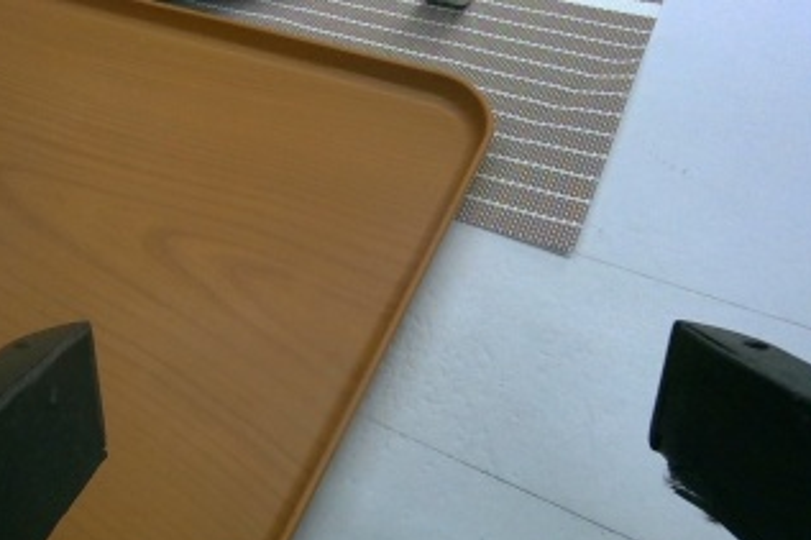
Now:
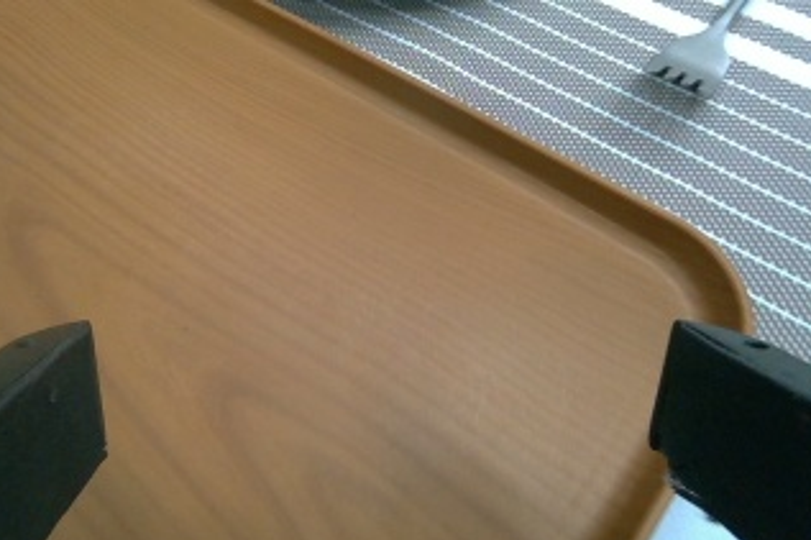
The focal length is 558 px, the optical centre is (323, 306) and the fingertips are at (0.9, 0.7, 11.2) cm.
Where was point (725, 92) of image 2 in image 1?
[475, 5]
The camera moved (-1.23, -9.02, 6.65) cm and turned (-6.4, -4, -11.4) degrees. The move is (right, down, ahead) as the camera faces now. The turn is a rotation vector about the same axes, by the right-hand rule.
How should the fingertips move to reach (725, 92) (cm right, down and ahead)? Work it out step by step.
Same point in image 1: (475, 5)
Lens distortion: small
With the camera's turn undone = (475, 5) rotated by (6.4, 4, 11.4) degrees = (599, -45)
Shift in y = -45 - 92 = -137 px
Pixels from centre = -45 - 306 = -351 px
Depth = (focal length * move down - pixels from centre * move ahead) / shift = (558 * (-9.02) - (-351) * 6.65) / (-137) = (-5033.16 - (-2334.15)) / (-137) = -2699.01 / (-137) = 19.7 cm
Right of the camera ≈ 14.4 cm
Down from the camera ≈ -7.6 cm
Offset = (right, down, depth) - fingertips = (14.4, -7.6, 19.7) - (0.9, 0.7, 11.2) = (13.5, -8.3, 8.5) cm
If I closed now, would that point be between the fingertips? no
